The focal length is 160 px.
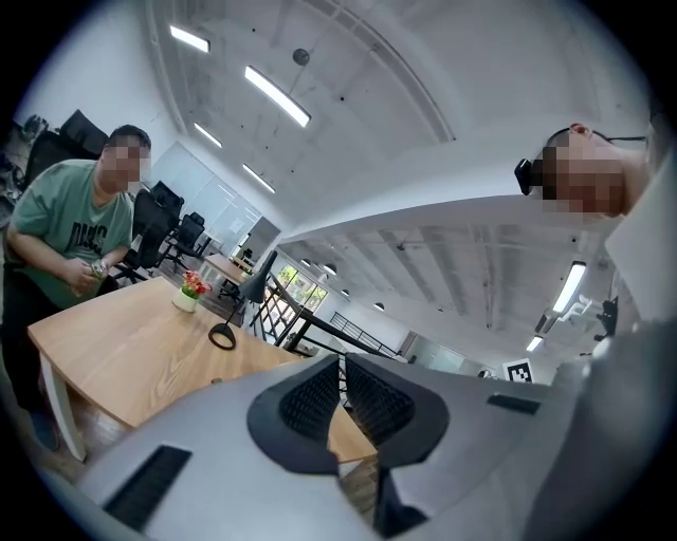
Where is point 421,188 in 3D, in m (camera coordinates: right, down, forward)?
(0.721, -0.753, 1.244)

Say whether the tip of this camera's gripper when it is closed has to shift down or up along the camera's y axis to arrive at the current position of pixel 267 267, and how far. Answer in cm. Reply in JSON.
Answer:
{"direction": "up", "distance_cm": 7.8}

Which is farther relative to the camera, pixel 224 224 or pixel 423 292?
pixel 423 292

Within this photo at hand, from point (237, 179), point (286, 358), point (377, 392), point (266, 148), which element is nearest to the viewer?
point (377, 392)

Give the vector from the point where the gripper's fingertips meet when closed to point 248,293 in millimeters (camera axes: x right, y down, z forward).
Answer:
(-421, 39, 541)

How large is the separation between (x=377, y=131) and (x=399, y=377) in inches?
117.04

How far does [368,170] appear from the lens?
2.76 metres

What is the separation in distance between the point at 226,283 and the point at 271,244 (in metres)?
2.41

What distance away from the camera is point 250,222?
15.872ft

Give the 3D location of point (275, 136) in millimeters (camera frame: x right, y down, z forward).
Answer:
(-1648, -3442, 3148)

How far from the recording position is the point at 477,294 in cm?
332.6

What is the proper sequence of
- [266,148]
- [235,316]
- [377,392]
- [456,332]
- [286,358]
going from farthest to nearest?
[456,332] → [266,148] → [235,316] → [286,358] → [377,392]

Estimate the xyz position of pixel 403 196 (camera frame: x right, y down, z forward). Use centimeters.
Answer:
(59.6, -73.1, 137.8)

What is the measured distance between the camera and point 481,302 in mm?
3441

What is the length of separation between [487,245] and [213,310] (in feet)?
15.43

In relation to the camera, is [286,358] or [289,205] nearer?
[286,358]

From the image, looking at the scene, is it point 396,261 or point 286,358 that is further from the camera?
point 396,261

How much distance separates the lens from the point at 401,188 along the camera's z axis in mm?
1531

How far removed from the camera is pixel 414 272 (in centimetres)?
459.7

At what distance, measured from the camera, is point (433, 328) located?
5371 mm

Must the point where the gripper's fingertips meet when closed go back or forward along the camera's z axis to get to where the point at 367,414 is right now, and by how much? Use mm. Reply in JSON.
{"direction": "back", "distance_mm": 34}

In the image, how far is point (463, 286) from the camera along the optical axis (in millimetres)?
3508

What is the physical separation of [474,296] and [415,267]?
71.28 inches

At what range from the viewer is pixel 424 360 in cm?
545.7

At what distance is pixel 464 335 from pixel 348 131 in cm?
673.4

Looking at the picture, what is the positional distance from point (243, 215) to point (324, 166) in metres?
3.19

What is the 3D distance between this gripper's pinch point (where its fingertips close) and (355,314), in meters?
7.94
